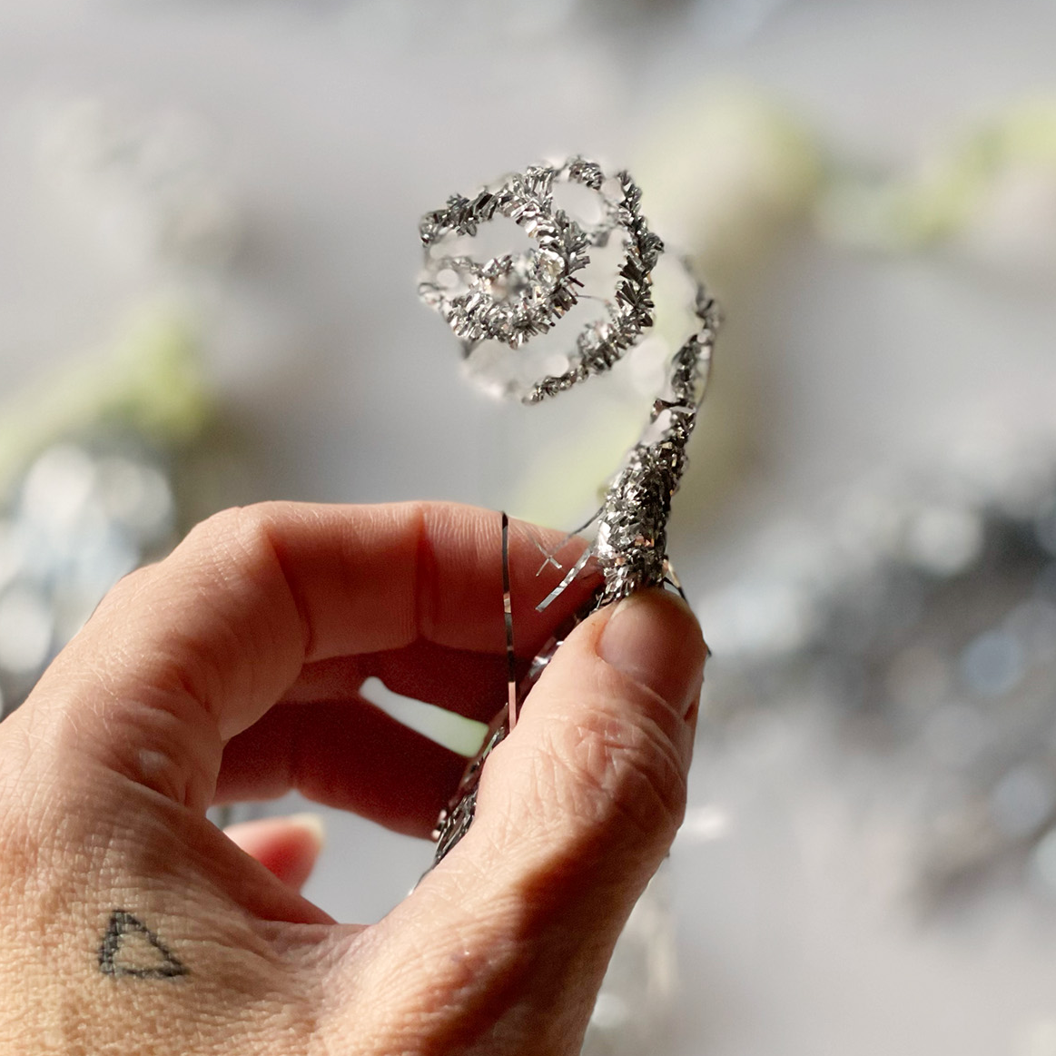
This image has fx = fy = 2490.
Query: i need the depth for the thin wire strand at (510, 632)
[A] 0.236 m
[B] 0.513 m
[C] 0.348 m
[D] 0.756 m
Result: C
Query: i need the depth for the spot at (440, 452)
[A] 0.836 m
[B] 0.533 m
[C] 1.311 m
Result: B
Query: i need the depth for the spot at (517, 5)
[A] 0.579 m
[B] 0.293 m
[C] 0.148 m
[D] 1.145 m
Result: A
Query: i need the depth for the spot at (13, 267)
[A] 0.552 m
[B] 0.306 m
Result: A
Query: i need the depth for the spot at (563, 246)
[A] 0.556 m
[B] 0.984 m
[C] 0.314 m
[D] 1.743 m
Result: C
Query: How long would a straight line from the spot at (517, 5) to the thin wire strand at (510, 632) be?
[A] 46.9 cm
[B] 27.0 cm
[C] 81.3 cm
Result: B
